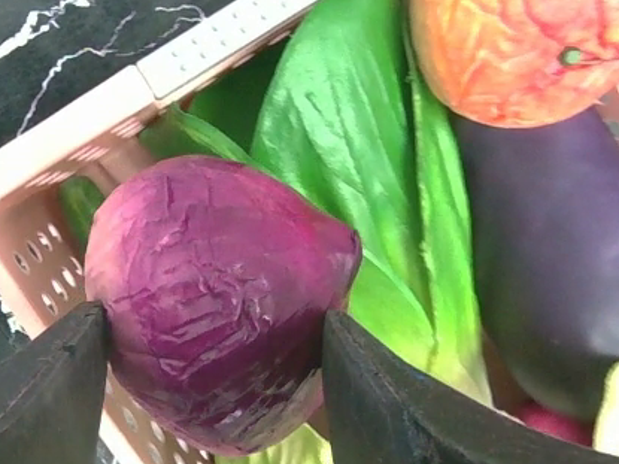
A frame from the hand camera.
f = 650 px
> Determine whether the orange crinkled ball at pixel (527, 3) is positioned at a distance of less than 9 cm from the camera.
No
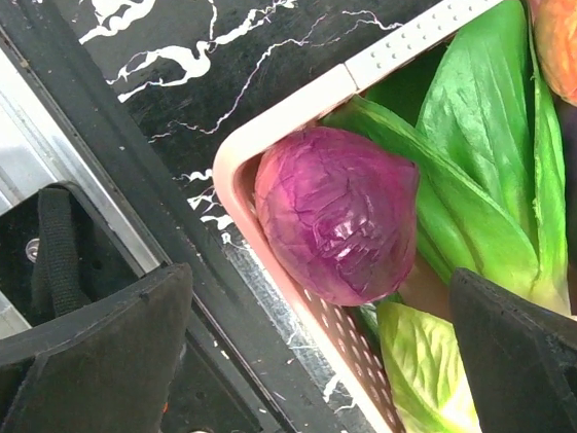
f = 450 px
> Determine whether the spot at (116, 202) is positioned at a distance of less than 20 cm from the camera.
No
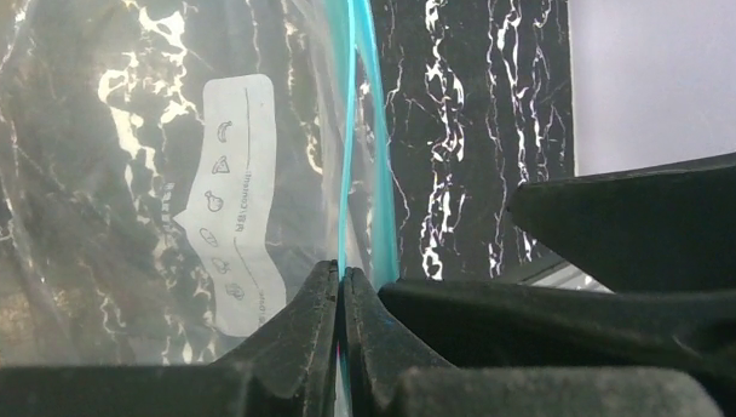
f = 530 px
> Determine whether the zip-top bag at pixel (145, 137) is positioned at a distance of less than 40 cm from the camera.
Yes
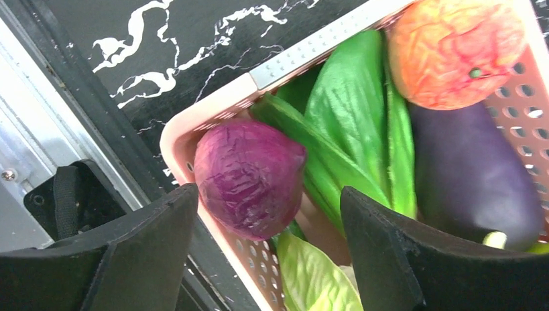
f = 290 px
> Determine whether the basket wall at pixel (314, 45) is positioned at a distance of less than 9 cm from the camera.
No
